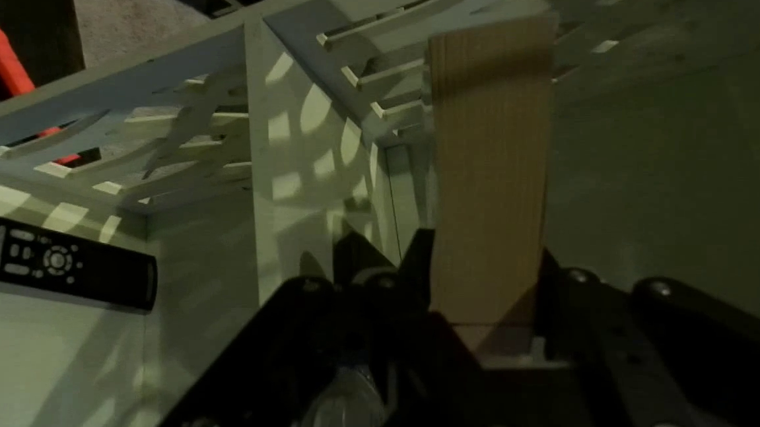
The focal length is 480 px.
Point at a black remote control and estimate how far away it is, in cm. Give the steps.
Location: (13, 252)
Edges: (48, 289), (59, 232)
Apparent size = √((59 - 48)² + (289 - 232)²) = 58 px
Actual size ≈ 5.1 cm
Depth = focal length · actual size / apparent size = 480 · 5.1 / 58 = 42.2 cm
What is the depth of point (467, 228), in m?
0.141
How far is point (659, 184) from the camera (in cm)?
39.6
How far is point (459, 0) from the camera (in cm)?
28.6
